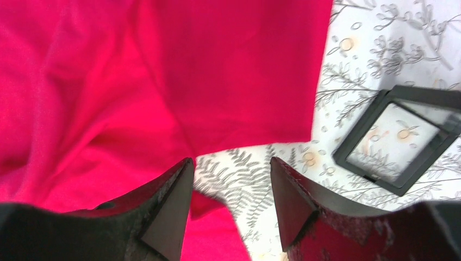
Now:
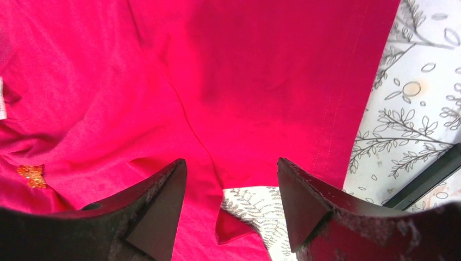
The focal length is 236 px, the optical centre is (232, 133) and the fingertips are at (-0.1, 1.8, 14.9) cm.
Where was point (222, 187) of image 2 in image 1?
[195, 155]
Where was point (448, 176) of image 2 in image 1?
[377, 119]
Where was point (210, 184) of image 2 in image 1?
[181, 152]
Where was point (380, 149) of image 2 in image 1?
[327, 101]
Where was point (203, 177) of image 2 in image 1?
[173, 146]
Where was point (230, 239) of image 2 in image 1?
[201, 216]
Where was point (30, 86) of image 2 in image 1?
out of view
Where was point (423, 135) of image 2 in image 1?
[358, 85]
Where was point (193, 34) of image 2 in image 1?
out of view
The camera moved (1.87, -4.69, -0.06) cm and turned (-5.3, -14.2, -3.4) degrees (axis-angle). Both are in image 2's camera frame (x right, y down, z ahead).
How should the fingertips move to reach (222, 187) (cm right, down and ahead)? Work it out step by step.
In image 1: (195, 155)
Lens distortion: small
Without the rotation = (195, 155) rotated by (5.3, 14.2, 3.4) degrees = (253, 132)
Parallax in y = 132 - 187 = -55 px
Pixels from centre = 132 - 133 = -1 px
Depth = (focal length * move down - pixels from centre * move ahead) / parallax = (236 * (-4.69) - (-1) * (-0.06)) / (-55) = (-1106.84 - 0.06) / (-55) = -1106.9 / (-55) = 20.1 cm
Right of the camera = (x - centre x) * depth / focal length = (222 - 232) * 20.1 / 236 = -0.9 cm
Down from the camera = (y - centre y) * depth / focal length = (187 - 133) * 20.1 / 236 = 4.6 cm
Offset = (right, down, depth) - fingertips = (-0.9, 4.6, 20.1) - (-0.1, 1.8, 14.9) = (-0.8, 2.8, 5.2) cm
If I closed now, would that point be between the fingertips? no
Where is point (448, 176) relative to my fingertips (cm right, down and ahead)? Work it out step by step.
In image 1: (377, 119)
Lens distortion: small
Without the rotation = (377, 119) rotated by (5.3, 14.2, 3.4) degrees = (478, 104)
Parallax in y = 104 - 176 = -72 px
Pixels from centre = 104 - 133 = -29 px
Depth = (focal length * move down - pixels from centre * move ahead) / parallax = (236 * (-4.69) - (-29) * (-0.06)) / (-72) = (-1106.84 - 1.74) / (-72) = -1108.58 / (-72) = 15.4 cm
Right of the camera ~ 14.3 cm
Down from the camera ~ 2.9 cm
Offset = (right, down, depth) - fingertips = (14.3, 2.9, 15.4) - (-0.1, 1.8, 14.9) = (14.4, 1.1, 0.5) cm
If I closed now, would that point be between the fingertips? no
